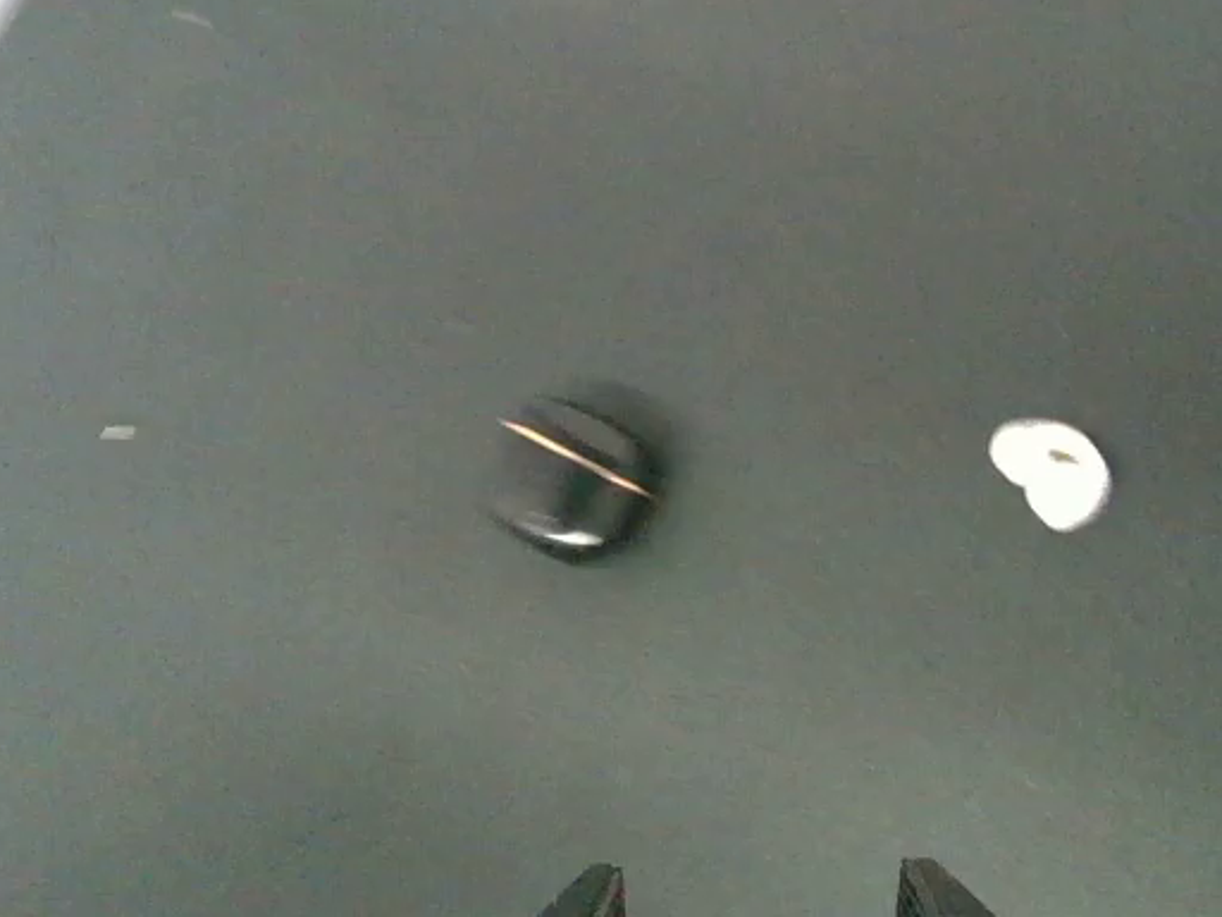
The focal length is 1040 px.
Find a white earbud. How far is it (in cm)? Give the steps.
Pixel: (1053, 476)
Opposite edges: (1016, 421), (1097, 517)
Apparent size = sqrt((1097 - 1016)^2 + (517 - 421)^2) = 126 px
True size ≈ 3.2 cm
Depth = focal length * true size / apparent size = 1040 * 3.2 / 126 = 26.4 cm
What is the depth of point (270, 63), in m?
0.48
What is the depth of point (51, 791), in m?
0.36
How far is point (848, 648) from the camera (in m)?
0.27
